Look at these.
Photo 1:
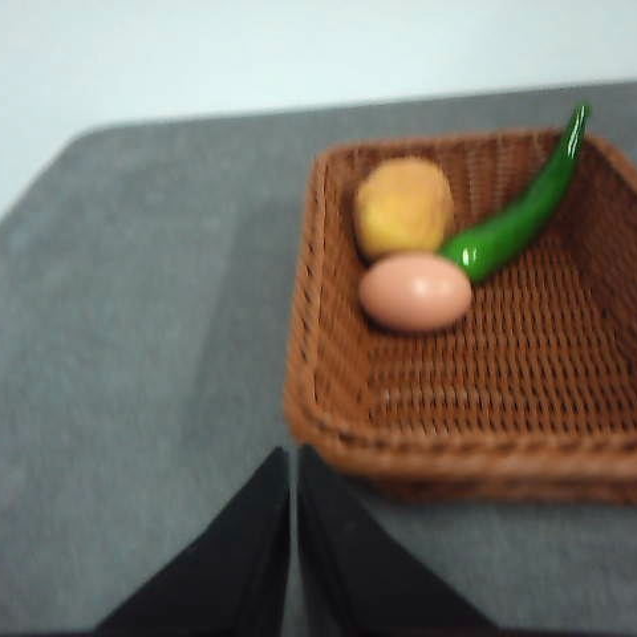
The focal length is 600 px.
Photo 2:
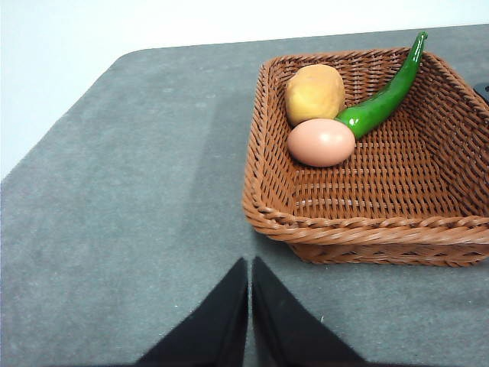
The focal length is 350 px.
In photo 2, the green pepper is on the right.
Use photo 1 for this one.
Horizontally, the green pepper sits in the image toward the right.
